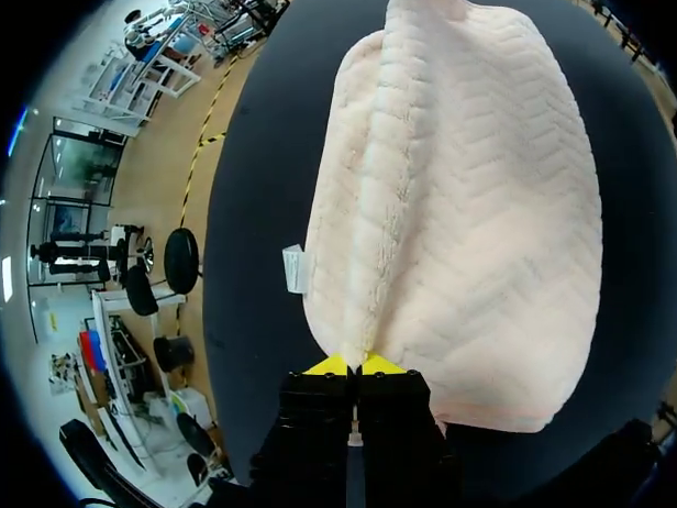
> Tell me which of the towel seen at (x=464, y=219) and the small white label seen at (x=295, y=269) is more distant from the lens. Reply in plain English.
the small white label
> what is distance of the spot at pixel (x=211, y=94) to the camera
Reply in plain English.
I'd say 137.6 cm.
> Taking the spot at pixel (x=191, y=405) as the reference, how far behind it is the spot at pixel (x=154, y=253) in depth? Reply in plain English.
It's 43.3 cm farther away.
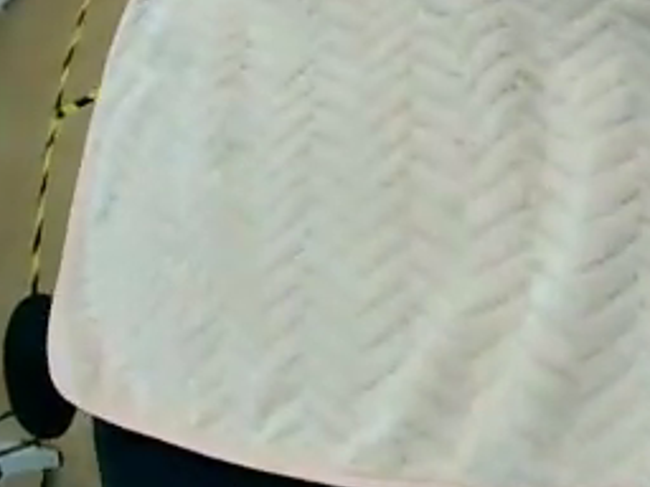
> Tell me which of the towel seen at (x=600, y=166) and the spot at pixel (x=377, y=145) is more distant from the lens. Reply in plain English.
the spot at pixel (x=377, y=145)
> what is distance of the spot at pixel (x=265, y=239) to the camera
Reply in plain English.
I'd say 26.4 cm.
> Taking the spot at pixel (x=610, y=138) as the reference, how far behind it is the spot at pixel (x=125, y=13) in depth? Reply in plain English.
It's 16.9 cm farther away.
